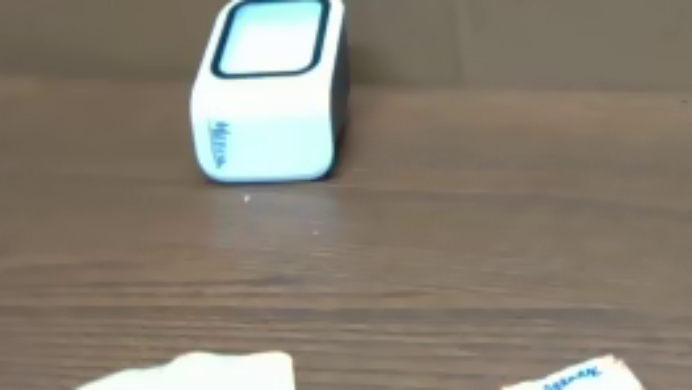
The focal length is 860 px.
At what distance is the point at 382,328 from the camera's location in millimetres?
407

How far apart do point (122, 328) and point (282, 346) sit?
0.283ft

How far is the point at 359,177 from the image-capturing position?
53.9 cm

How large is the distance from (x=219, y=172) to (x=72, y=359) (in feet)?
0.549

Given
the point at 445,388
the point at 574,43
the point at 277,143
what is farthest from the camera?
the point at 574,43

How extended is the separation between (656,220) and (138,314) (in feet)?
0.908

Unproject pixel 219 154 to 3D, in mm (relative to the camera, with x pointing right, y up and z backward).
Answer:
(-79, 26, -542)

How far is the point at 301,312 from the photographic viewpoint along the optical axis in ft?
1.396

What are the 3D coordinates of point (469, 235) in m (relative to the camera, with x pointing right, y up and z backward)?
(0.068, -0.022, -0.465)

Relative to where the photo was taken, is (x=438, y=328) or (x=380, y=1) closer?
(x=438, y=328)

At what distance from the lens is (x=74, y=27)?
0.756m

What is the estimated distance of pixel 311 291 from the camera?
0.440 metres

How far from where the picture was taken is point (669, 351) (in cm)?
36.7

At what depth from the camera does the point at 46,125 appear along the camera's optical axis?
2.234ft

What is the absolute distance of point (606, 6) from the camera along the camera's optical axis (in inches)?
22.88

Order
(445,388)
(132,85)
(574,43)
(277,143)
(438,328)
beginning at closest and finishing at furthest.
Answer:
(445,388), (438,328), (277,143), (574,43), (132,85)

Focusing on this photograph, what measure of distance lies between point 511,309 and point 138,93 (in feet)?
1.385

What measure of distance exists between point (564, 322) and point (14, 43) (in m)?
0.602

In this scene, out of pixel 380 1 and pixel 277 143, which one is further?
pixel 380 1

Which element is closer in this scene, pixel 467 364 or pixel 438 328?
pixel 467 364

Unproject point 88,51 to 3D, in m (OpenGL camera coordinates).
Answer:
(-0.229, 0.129, -0.764)

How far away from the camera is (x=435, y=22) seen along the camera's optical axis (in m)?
0.632

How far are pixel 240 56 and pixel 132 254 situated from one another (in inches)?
5.75
